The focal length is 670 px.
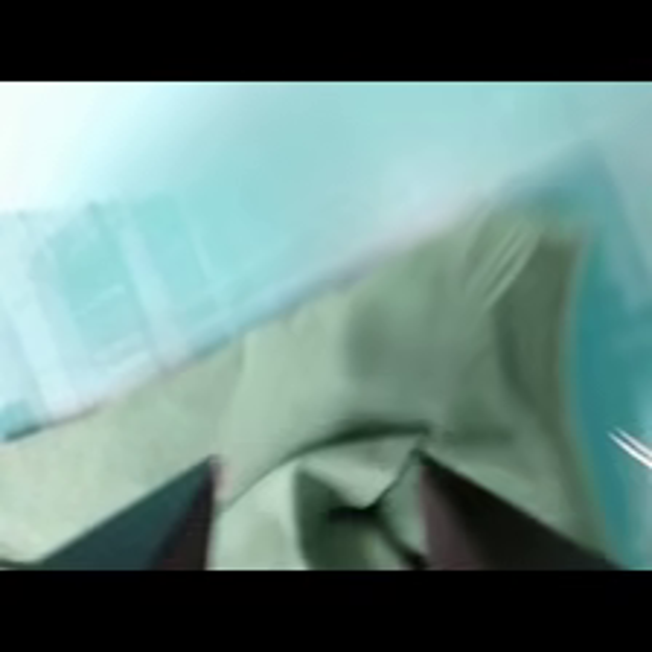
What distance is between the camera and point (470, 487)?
0.546 feet

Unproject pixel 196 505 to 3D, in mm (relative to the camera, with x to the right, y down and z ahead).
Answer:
(-22, 36, 166)

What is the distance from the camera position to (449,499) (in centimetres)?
16.0

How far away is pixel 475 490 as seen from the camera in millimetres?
164

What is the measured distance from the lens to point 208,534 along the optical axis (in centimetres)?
18.2

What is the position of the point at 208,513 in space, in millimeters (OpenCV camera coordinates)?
(-20, 41, 180)

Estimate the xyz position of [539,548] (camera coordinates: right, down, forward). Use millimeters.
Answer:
(51, 37, 133)

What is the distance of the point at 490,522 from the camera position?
0.14 metres

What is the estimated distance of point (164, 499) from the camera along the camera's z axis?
0.531 feet

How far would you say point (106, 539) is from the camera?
13.9 cm

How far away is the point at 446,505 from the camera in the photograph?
0.16 meters

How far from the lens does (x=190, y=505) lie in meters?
0.16

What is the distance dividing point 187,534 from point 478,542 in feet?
0.22
